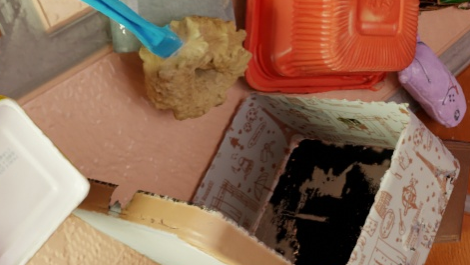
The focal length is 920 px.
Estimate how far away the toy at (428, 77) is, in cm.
88.0
